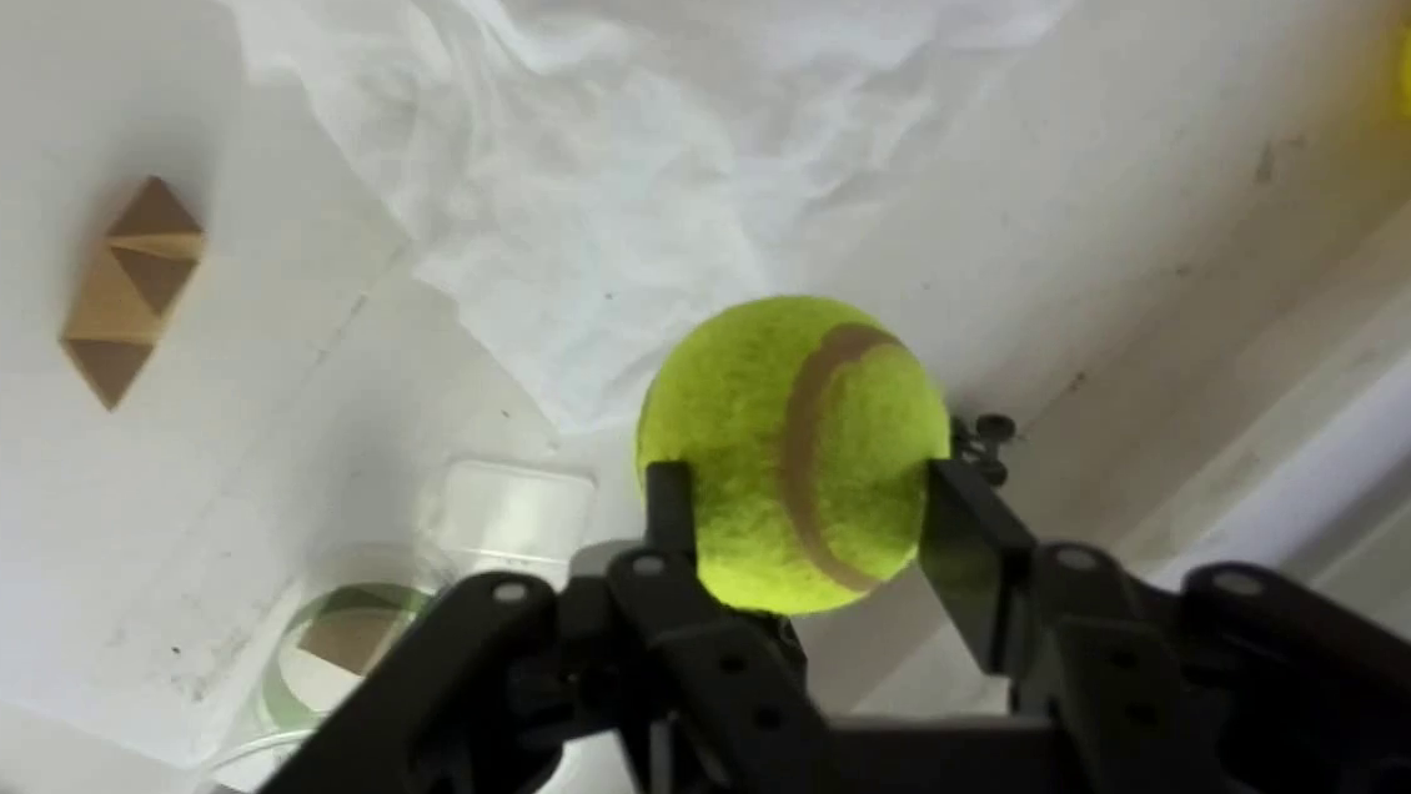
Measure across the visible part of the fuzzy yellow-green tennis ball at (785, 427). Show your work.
Physical size ~ 5.8 cm
Edges: (720, 313), (876, 585)
Apparent size = sqrt((876 - 720)**2 + (585 - 313)**2) = 314 px
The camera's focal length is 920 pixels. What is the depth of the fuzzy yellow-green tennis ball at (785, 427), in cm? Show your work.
Distance from the camera = focal length * physical size / apparent size = 920 * 5.8 / 314 = 17.0 cm
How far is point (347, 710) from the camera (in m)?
0.096
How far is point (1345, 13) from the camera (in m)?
0.289
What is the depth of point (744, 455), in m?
0.157
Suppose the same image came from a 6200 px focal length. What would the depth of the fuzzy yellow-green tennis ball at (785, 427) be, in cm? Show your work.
Distance from the camera = focal length * physical size / apparent size = 6200 * 5.8 / 314 = 114.5 cm
